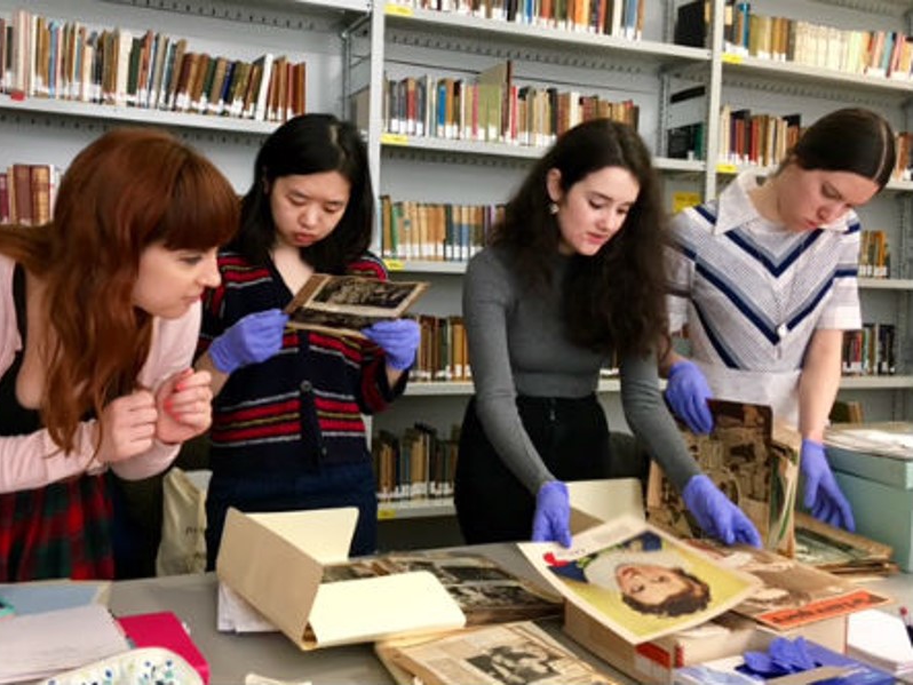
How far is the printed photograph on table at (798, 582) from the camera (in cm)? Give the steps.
Endpoints: (688, 541), (877, 607)
Real size ≈ 25.1 cm
Apparent size = √((877 - 688)² + (607 - 541)²) = 200 px
Focal length ≈ 850 px
Distance from the camera = focal length × real size / apparent size = 850 × 25.1 / 200 = 106.7 cm
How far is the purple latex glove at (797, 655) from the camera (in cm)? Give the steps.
Endpoints: (738, 670), (835, 653)
Real size ≈ 10.6 cm
Apparent size = √((835 - 738)² + (670 - 653)²) = 98 px
Distance from the camera = focal length × real size / apparent size = 850 × 10.6 / 98 = 91.9 cm
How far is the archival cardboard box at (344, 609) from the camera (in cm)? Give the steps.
Endpoints: (219, 593), (449, 593)
Real size ≈ 26.9 cm
Apparent size = 449 - 219 = 230 px
Distance from the camera = focal length × real size / apparent size = 850 × 26.9 / 230 = 99.4 cm
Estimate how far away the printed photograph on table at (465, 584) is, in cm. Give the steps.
Endpoints: (361, 557), (561, 614)
Real size ≈ 28.0 cm
Apparent size = √((561 - 361)² + (614 - 557)²) = 208 px
Distance from the camera = focal length × real size / apparent size = 850 × 28.0 / 208 = 114.4 cm
